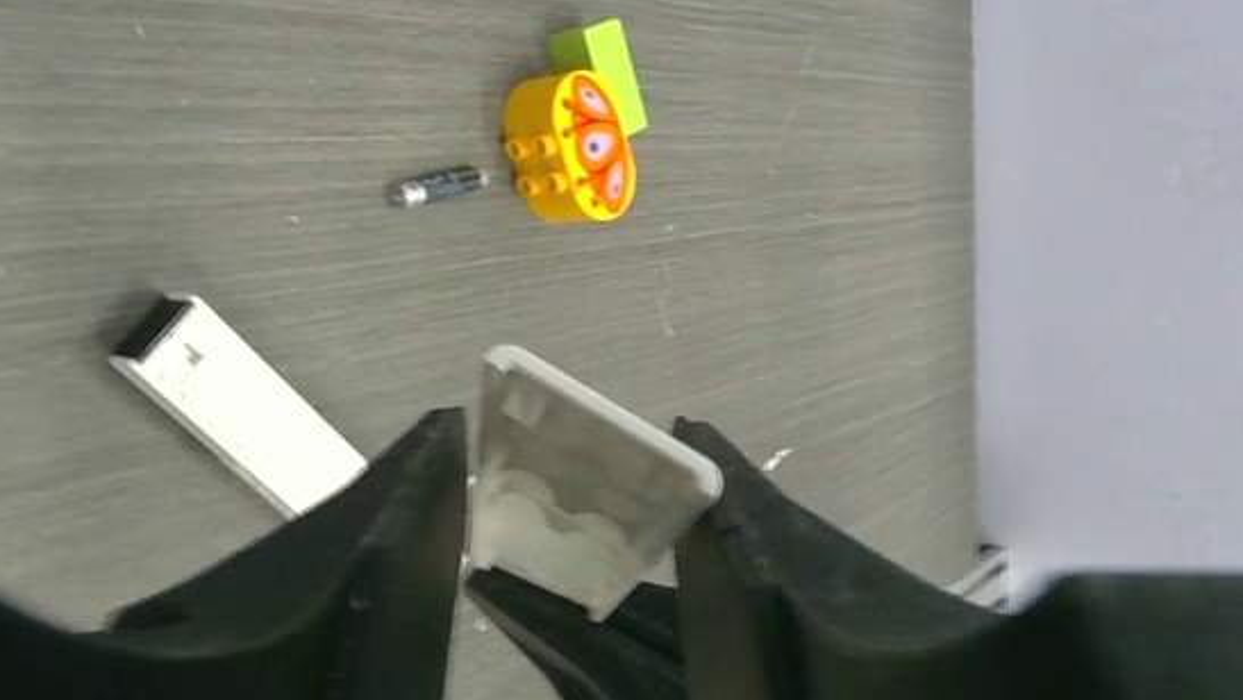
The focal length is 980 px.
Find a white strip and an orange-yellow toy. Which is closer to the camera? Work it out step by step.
White strip: pixel (203, 376), depth ≈ 30.4 cm
Orange-yellow toy: pixel (564, 142), depth ≈ 40.0 cm
Comparison: 30.4 < 40.0
Closer to the camera: white strip
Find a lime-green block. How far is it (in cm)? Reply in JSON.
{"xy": [591, 46], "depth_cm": 41.9}
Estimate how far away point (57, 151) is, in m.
0.293
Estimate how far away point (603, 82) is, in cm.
41.5
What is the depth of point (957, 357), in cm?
75.3
